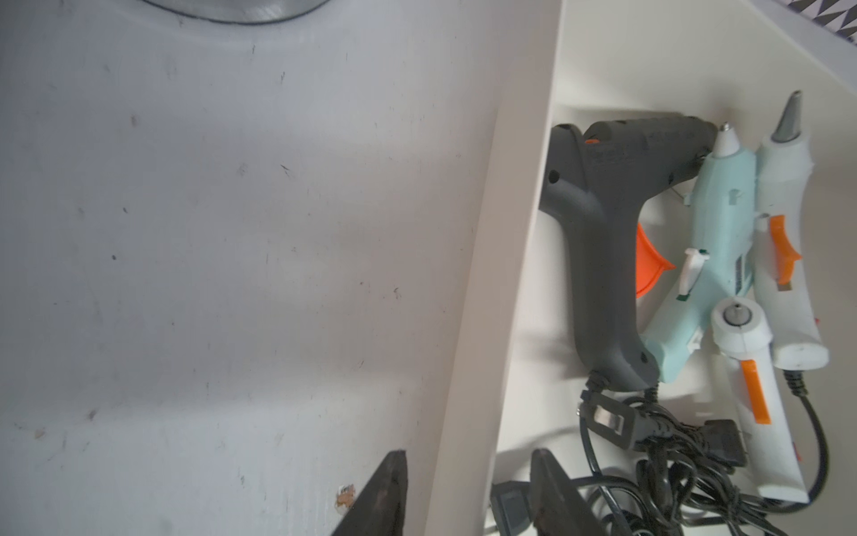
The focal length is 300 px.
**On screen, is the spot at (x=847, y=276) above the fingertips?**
yes

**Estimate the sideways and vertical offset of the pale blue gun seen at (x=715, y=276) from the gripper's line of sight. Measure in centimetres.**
16.6 cm right / 0.6 cm up

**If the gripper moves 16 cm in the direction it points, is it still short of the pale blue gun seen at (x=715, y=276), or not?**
no

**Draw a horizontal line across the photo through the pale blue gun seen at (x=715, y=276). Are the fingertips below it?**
yes

